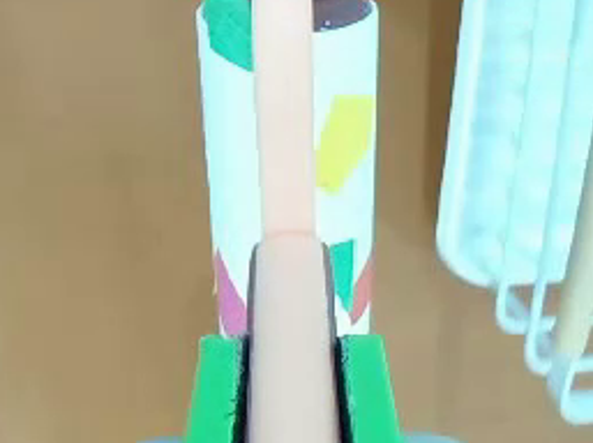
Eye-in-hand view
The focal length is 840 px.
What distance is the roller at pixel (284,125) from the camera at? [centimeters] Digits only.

15.7

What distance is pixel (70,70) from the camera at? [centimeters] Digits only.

41.6

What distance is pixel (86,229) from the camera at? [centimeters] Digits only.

43.8

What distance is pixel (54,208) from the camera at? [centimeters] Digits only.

43.3

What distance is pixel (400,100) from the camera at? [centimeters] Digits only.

44.5

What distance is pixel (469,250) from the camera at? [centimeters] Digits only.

45.5

